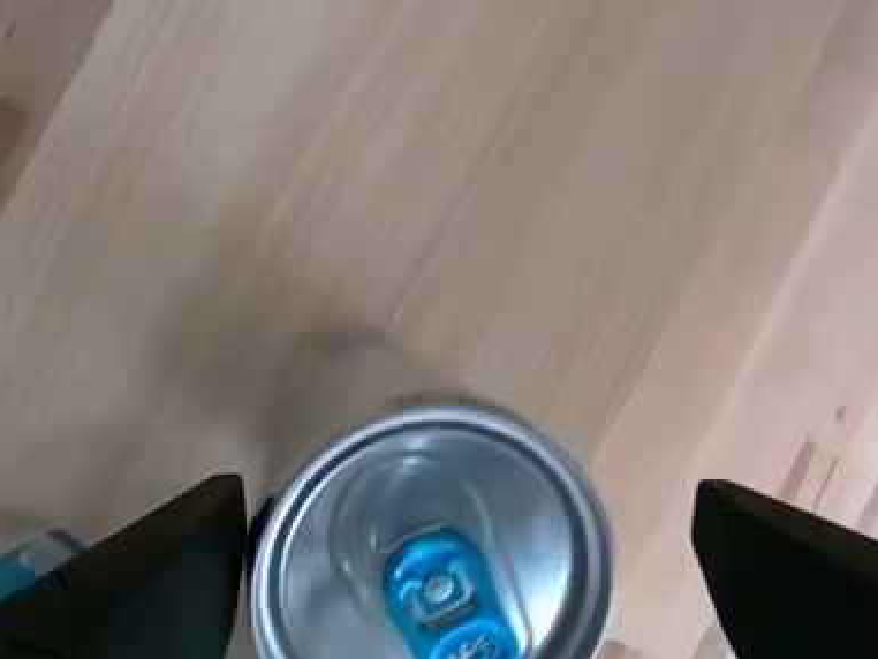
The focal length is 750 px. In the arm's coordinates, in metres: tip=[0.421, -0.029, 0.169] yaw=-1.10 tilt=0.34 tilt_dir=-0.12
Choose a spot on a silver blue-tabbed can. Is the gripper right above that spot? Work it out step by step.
Silver blue-tabbed can: pixel (432, 586)
Going straight down, the gripper lands at: (482, 499)
Gap right in the image: about -0.008 m
Gap up in the image: about -0.013 m
Image right, in the arm's axes = (cos(yaw), sin(yaw)) = (cos(-1.10), sin(-1.10)) = (0.454, -0.891)
Image up, in the arm's axes = (-sin(yaw), cos(yaw)) = (0.891, 0.454)
Move = gap right * image right + gap up * image up = -0.008 * (0.454, -0.891) + (-0.013) * (0.891, 0.454) = (-0.015, 0.001) m
Target = tip + move = (0.421, -0.029) + (-0.015, 0.001) = (0.406, -0.028) m
Length of the move = sqrt((-0.015)^2 + 0.001^2) = 0.015 m
Lined up (within 0.02 m)? 0.015 < 0.02, so yes
